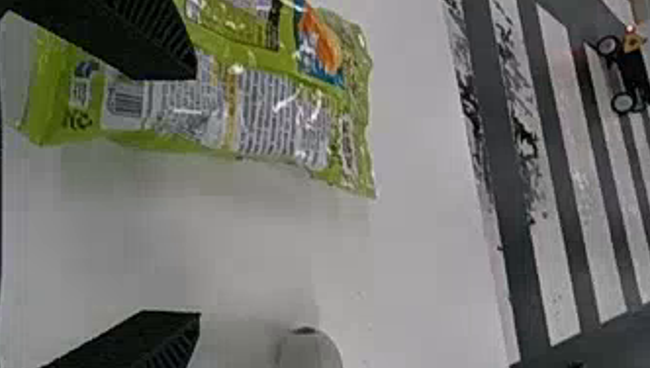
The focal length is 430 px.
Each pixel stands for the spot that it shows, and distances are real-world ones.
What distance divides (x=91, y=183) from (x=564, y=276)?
8.509 feet

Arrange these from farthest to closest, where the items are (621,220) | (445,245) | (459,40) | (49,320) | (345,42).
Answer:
(621,220), (459,40), (445,245), (345,42), (49,320)

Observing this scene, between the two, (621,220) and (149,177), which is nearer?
(149,177)

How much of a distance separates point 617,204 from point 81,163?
384.8 centimetres

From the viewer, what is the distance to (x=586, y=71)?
3.414 m

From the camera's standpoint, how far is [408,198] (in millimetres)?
421

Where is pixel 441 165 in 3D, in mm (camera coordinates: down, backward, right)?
(-21, -470, 131)

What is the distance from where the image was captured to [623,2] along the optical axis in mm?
5034

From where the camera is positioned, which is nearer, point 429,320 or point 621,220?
point 429,320

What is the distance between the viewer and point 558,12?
3.282 metres

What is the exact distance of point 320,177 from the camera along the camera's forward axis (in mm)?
317

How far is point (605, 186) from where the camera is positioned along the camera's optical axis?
3.104 meters

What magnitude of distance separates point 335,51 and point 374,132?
0.099 metres

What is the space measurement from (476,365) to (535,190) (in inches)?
84.73

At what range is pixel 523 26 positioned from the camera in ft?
8.950

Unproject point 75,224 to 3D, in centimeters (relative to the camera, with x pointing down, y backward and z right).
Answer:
(2.2, -24.2, -13.6)

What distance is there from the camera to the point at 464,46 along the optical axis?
215.5 centimetres

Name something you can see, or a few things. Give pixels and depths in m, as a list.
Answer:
- bag (269, 108): 0.288 m
